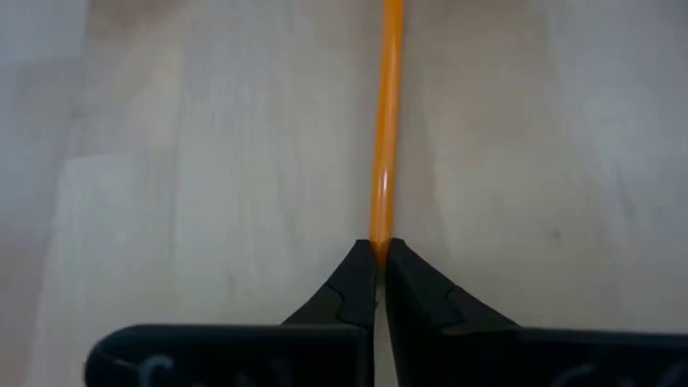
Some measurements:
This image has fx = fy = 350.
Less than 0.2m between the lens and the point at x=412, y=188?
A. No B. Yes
B
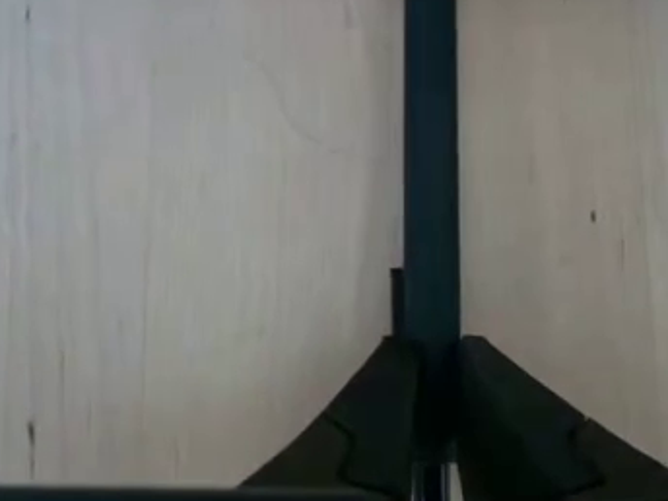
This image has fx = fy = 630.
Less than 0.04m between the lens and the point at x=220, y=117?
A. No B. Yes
A
